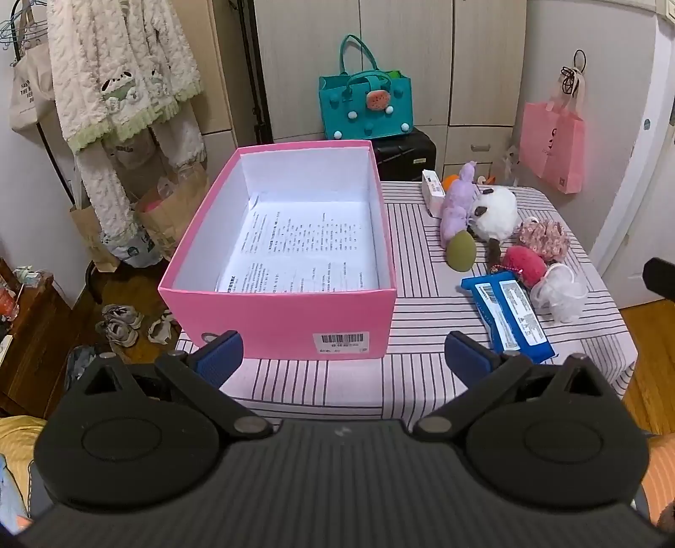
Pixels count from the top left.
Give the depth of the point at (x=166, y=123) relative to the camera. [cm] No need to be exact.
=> About 97 cm.
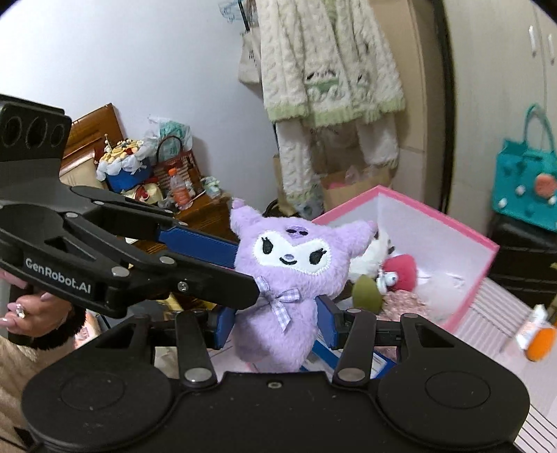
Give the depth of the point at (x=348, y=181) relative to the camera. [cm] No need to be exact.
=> About 112 cm.
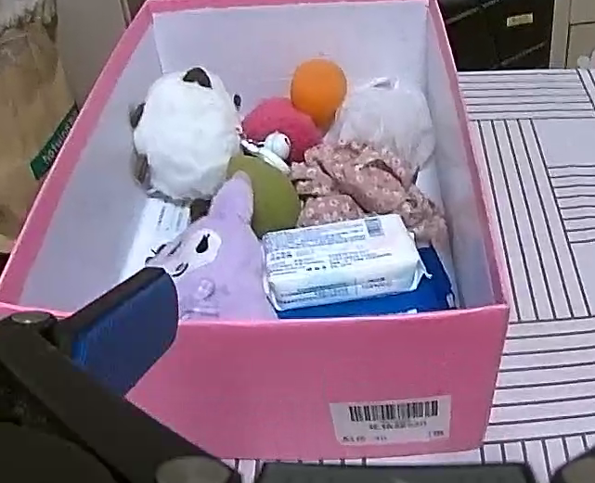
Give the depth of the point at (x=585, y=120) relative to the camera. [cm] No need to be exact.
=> About 49 cm.
